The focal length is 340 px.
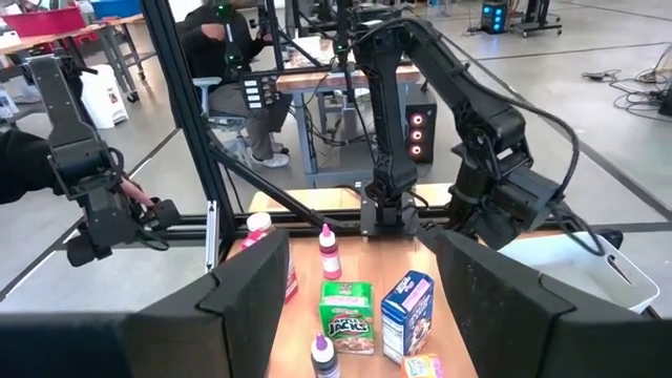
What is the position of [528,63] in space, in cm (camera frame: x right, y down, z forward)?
(254.1, -160.9, 442.2)

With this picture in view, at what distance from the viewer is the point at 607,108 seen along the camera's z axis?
3071 millimetres

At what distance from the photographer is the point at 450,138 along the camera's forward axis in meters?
2.896

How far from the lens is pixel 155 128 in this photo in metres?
3.712

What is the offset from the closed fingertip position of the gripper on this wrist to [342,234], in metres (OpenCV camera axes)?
(0.008, 0.087, 0.639)

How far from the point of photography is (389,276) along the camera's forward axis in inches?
25.27

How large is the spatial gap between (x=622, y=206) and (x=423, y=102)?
1.332m

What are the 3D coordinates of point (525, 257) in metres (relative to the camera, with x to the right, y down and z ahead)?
(0.331, 0.123, 0.587)

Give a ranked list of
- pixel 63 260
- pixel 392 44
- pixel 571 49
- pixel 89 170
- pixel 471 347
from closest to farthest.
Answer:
pixel 471 347
pixel 89 170
pixel 392 44
pixel 63 260
pixel 571 49

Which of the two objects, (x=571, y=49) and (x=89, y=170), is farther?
(x=571, y=49)

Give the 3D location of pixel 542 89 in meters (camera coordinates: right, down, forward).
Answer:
(2.220, -1.033, 3.610)

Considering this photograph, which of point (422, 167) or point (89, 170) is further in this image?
point (422, 167)

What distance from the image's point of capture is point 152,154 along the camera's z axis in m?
3.158

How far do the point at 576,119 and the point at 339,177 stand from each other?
2.307 metres

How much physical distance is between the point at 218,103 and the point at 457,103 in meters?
2.221

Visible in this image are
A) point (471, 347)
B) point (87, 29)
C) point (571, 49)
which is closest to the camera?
point (471, 347)

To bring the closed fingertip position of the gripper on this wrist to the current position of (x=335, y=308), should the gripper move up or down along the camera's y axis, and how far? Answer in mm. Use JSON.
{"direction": "down", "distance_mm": 146}

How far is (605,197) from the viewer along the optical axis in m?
2.066

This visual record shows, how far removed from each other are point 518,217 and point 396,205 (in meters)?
0.277

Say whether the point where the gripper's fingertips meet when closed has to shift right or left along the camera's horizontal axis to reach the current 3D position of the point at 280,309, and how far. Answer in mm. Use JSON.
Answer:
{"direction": "left", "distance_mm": 26}

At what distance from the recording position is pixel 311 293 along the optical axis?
2.053 ft

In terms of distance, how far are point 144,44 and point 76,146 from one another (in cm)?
589.1

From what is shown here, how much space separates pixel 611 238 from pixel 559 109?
3093 mm

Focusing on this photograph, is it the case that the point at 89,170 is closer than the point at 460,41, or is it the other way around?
the point at 89,170

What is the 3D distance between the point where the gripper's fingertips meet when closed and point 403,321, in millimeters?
371

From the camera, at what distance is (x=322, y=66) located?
1925 millimetres

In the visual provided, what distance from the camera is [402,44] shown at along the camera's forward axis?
525 mm
